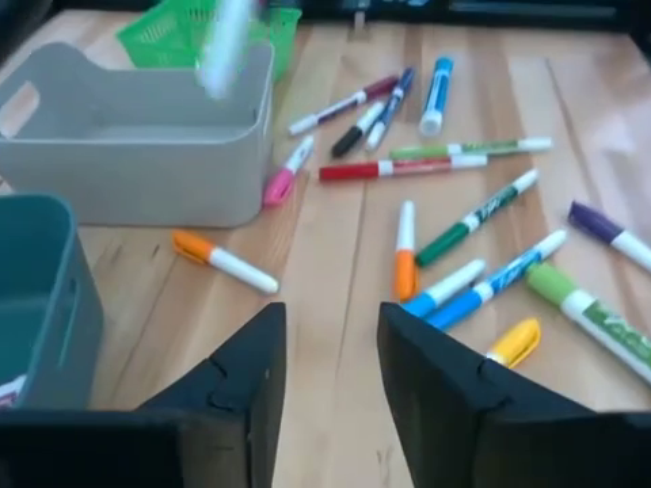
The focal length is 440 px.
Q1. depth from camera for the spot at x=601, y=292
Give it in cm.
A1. ~28.8 cm.

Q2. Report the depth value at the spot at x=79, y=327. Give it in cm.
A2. ~21.1 cm.

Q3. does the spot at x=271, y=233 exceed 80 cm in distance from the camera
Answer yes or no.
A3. No.

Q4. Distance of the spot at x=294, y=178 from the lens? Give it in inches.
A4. ~14.0 in.

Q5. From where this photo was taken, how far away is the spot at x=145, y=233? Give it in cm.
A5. ~31.4 cm.

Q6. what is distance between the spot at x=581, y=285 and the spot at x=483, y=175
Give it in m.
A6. ~0.114 m.

